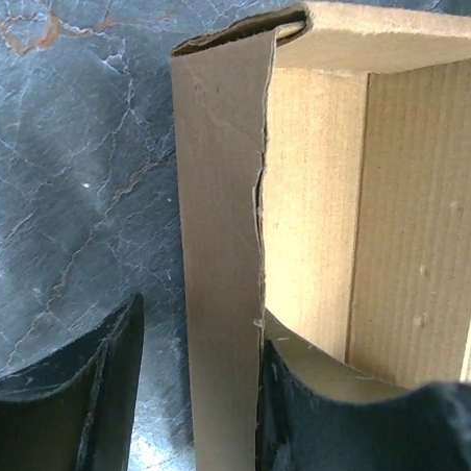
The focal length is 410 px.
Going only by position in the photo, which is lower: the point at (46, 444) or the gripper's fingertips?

the point at (46, 444)

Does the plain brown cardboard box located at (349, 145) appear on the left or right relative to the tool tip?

right

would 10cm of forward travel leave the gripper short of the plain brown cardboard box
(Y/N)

N

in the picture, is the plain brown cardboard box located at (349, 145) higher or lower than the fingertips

higher

